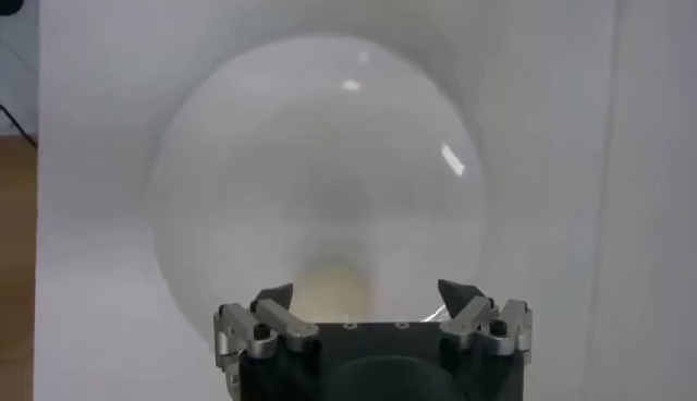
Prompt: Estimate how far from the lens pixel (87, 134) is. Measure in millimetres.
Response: approx. 296 mm

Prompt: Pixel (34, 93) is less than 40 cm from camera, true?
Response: no

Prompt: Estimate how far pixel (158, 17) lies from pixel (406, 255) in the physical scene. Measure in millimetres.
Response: approx. 314 mm

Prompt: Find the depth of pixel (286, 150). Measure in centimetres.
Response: approx. 33.7 cm

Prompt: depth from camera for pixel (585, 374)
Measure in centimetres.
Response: approx. 46.2 cm

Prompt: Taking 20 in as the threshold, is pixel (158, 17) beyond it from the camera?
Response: no

